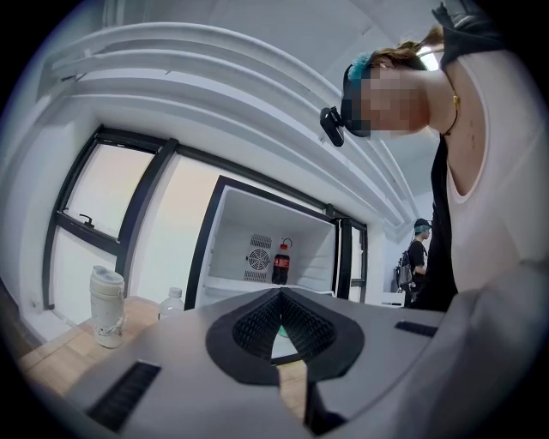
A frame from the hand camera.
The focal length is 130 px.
Given the point at (388, 280) and the point at (293, 204), return the one closer to the camera.
the point at (293, 204)
What depth would a depth sensor at the camera report for the point at (364, 238) in centimetres?
172.8 centimeters
Looking at this photo, is the point at (381, 183) farther from the camera than the point at (208, 211)? (Y/N)
Y
What is the depth value of the point at (381, 219) in centimetres?
160.2 centimeters
Distance, the point at (293, 204) to the point at (388, 280) in centimetres?
224.5 centimeters
Next, the distance between the point at (381, 219) and the point at (364, 238). (Unit: centimetres)
37.4 centimeters
